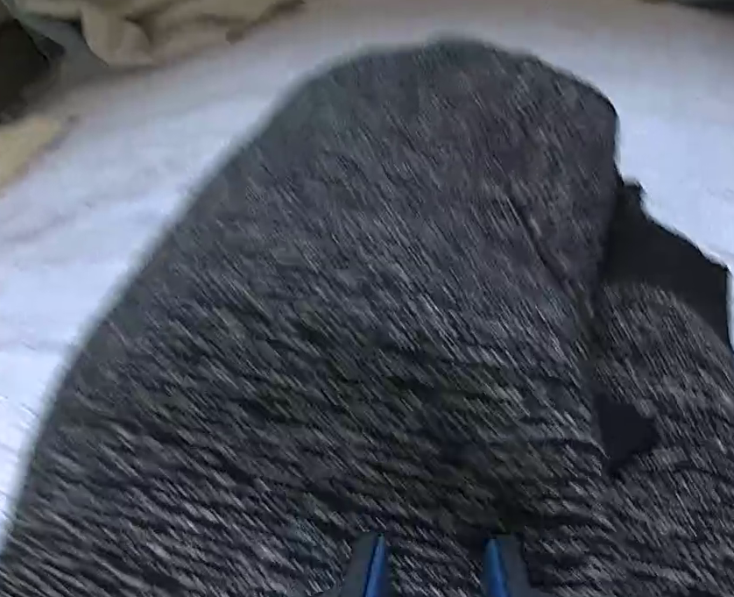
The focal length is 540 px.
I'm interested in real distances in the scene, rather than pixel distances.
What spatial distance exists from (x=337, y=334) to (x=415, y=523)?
5.6 cm

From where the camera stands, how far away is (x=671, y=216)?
25.7 cm

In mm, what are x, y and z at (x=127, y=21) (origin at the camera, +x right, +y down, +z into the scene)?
(-405, -482, 762)

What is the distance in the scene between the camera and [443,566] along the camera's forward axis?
0.11 metres

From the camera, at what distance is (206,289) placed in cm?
17.5

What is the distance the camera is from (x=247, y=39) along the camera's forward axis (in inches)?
27.14

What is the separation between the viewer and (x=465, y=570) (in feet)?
0.36

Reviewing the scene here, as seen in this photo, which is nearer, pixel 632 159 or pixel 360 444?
pixel 360 444

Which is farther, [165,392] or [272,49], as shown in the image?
[272,49]

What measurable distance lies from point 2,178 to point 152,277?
67.3 cm

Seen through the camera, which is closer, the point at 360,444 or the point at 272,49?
the point at 360,444

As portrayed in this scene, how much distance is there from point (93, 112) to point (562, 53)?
63.9 centimetres

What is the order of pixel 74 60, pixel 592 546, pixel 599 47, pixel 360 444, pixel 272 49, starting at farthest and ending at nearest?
pixel 74 60 > pixel 272 49 > pixel 599 47 > pixel 360 444 > pixel 592 546

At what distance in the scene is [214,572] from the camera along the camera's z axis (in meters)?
0.12

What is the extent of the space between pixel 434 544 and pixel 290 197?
0.13 metres

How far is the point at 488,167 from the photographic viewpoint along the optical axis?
19.2 centimetres

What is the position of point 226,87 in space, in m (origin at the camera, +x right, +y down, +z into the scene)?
(-0.161, -0.244, 0.570)

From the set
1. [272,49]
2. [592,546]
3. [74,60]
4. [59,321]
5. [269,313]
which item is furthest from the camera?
[74,60]

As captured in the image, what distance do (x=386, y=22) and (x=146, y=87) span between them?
1.117 feet

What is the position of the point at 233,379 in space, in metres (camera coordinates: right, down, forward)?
(-0.039, 0.022, 0.151)

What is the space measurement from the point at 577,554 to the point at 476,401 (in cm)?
4.4

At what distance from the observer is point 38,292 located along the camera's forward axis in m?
0.41

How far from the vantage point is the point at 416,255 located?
0.16 meters
